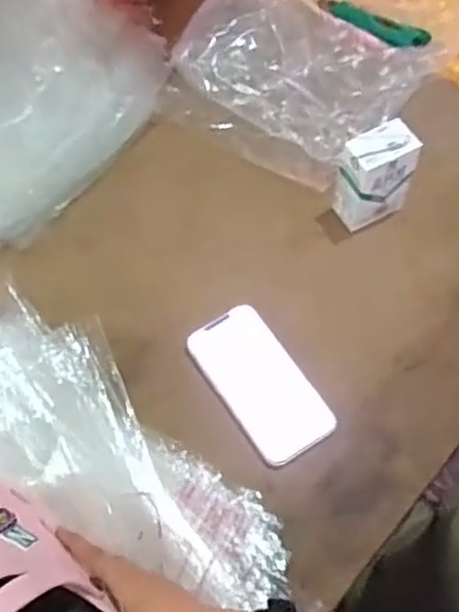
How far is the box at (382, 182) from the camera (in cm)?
73.2
